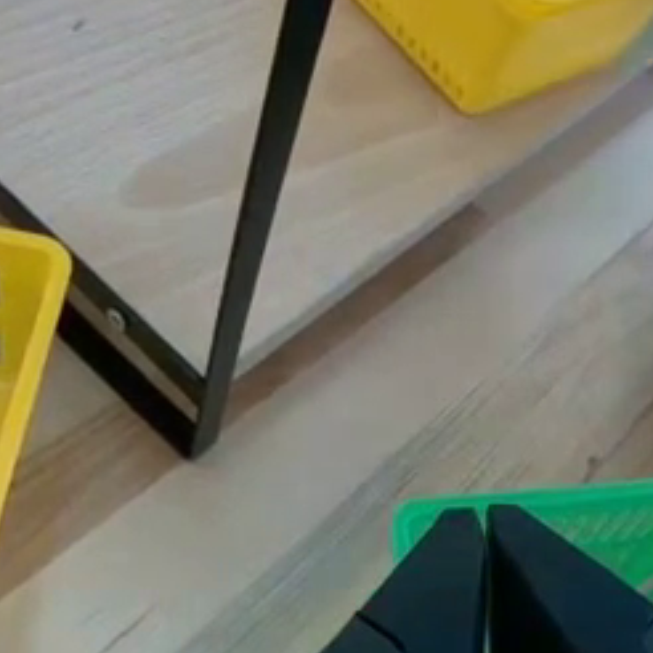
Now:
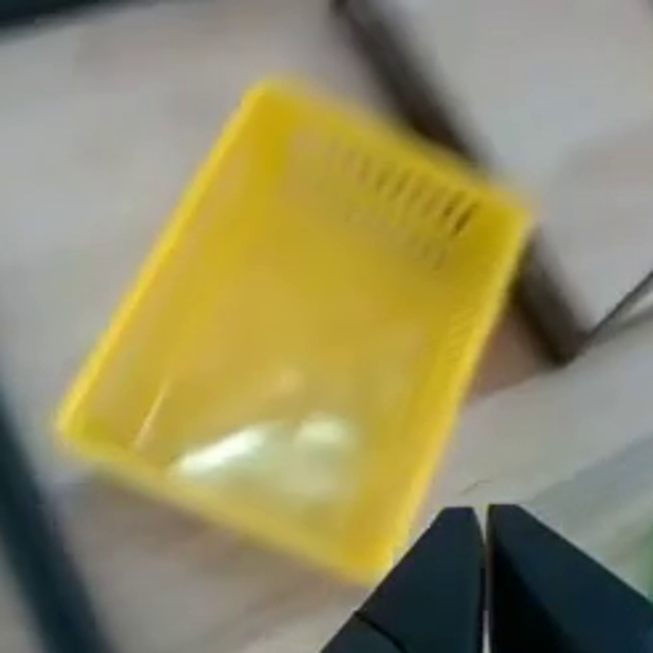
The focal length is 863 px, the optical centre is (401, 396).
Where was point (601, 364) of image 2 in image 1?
[256, 433]
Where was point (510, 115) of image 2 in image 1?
[39, 146]
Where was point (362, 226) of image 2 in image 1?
out of view
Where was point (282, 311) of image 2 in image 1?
out of view
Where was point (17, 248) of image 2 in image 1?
out of view
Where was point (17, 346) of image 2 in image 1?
out of view
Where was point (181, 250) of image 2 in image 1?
out of view
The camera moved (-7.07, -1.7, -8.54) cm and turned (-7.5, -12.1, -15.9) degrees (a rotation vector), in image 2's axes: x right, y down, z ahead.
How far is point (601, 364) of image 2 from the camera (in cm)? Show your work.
Same point in image 1: (256, 433)
Lens distortion: small
Corrected for the turn = (256, 433) rotated by (7.5, 12.1, 15.9) degrees = (448, 305)
Parallax in x = 448 - 601 = -153 px
Pixels from centre = 448 - 401 = 47 px
Depth = (focal length × move right - pixels from centre × move ahead) / parallax = (863 × (-7.07) - 47 × (-8.54)) / (-153) = (-6101.41 - (-401.38)) / (-153) = -5700.03 / (-153) = 37.3 cm
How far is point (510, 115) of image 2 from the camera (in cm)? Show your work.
Same point in image 1: (39, 146)
Lens distortion: small
Corrected for the turn = (39, 146) rotated by (7.5, 12.1, 15.9) degrees = (319, -30)
Parallax in x = 319 - 510 = -191 px
Pixels from centre = 319 - 401 = -82 px
Depth = (focal length × move right - pixels from centre × move ahead) / parallax = (863 × (-7.07) - (-82) × (-8.54)) / (-191) = (-6101.41 - 700.28) / (-191) = -6801.69 / (-191) = 35.6 cm
